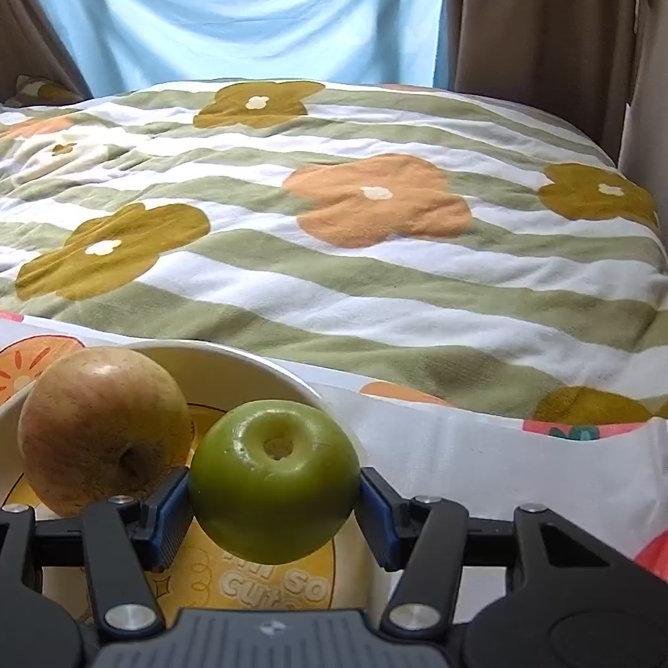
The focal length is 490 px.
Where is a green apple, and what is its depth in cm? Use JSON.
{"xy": [274, 481], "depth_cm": 11.5}
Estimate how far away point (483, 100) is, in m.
0.92
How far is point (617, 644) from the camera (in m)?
0.04
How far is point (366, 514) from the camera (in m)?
0.12
